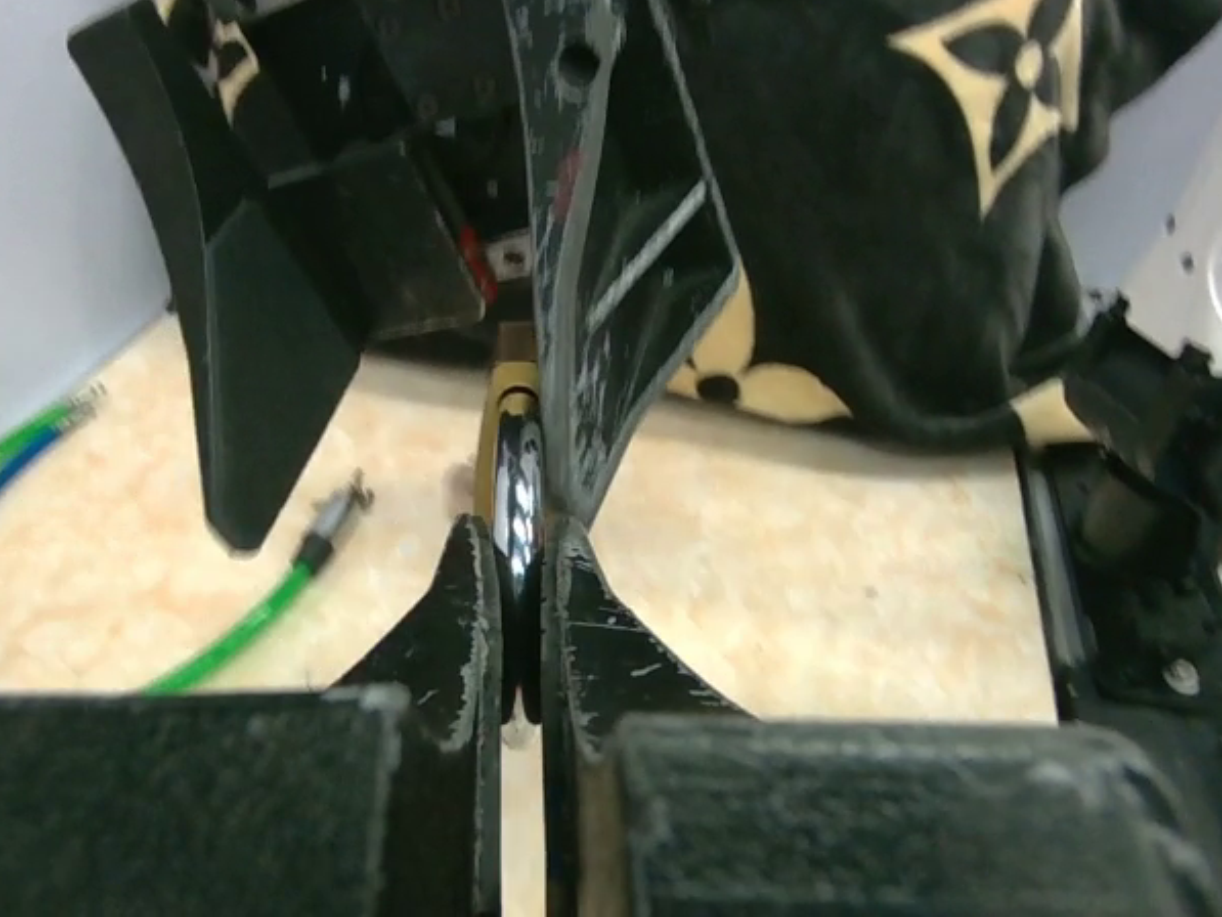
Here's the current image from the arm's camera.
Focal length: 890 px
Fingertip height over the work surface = 27.4 centimeters
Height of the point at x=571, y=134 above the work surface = 32.6 centimeters
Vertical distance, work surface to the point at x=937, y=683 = 0.0 centimeters
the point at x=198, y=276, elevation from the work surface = 29.4 centimeters
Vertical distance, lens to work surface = 37.8 centimeters
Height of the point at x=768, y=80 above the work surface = 22.2 centimeters
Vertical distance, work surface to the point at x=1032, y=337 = 5.7 centimeters
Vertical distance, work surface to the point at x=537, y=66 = 33.6 centimeters
